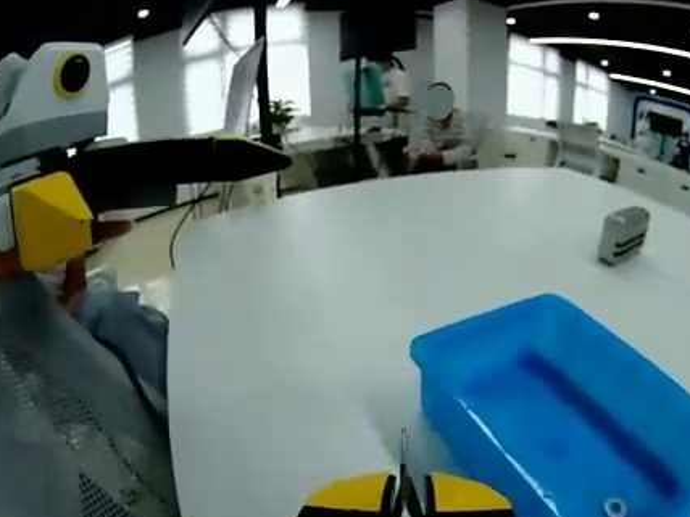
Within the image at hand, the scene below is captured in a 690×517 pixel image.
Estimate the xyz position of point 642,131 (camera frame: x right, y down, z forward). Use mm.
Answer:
(4275, -2205, 3419)

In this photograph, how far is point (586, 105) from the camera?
444.3 cm

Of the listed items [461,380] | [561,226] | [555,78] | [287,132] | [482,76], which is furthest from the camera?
[555,78]

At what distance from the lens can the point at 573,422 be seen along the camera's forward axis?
0.515ft

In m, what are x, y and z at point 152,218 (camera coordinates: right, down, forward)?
(-2.470, -0.589, 3.840)

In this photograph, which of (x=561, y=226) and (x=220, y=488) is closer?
(x=220, y=488)

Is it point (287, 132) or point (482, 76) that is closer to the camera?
point (287, 132)

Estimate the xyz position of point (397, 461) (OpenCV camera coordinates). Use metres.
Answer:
(0.026, 0.111, 0.162)

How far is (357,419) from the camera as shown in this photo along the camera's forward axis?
0.192m

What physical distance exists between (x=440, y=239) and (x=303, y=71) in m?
4.255

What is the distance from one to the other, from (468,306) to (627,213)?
28.3cm

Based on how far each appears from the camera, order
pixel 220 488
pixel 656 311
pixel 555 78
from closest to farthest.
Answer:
1. pixel 220 488
2. pixel 656 311
3. pixel 555 78

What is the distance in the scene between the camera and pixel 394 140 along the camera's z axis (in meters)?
2.320

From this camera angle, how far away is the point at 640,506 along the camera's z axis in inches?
3.58

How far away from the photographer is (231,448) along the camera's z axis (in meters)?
0.179

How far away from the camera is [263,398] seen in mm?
216

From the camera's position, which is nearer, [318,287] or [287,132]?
[318,287]

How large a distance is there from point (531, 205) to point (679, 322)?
0.381 meters

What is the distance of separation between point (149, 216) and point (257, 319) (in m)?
4.406

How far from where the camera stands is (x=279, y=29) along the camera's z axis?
11.638 feet

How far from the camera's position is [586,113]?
14.745ft

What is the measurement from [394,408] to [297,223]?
0.386 m

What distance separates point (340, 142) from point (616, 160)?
2.100m
